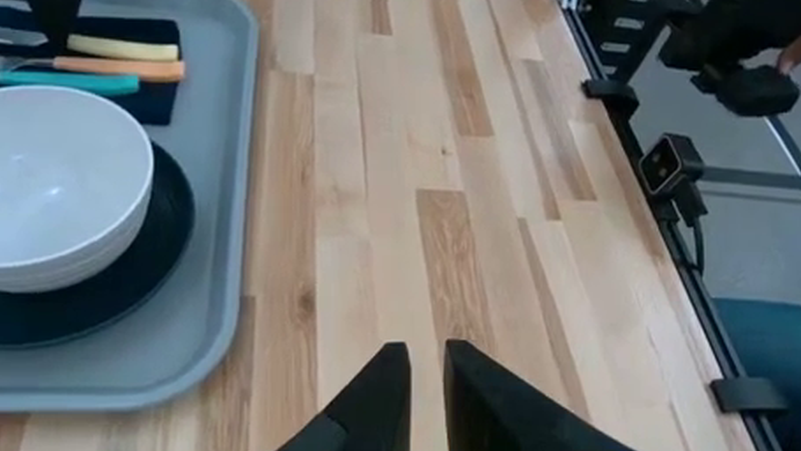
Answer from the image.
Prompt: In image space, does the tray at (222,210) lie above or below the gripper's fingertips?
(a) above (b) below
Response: a

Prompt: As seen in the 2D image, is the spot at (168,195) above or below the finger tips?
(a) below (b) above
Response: b

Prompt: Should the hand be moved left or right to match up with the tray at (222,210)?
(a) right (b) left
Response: b

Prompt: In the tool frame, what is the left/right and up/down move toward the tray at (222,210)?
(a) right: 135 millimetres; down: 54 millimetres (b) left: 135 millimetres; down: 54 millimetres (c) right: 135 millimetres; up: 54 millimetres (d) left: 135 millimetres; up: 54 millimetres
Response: b

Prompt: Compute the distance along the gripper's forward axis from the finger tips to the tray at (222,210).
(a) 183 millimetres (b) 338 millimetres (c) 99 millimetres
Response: b

